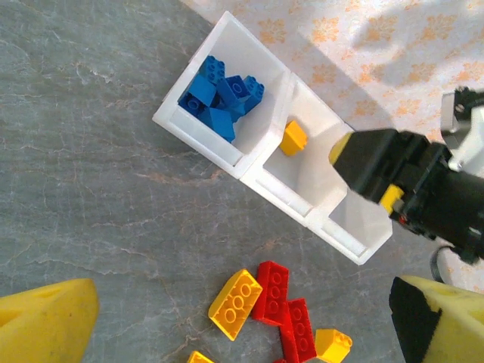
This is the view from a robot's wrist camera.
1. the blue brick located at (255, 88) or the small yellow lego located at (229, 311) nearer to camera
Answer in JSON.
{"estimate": "small yellow lego"}
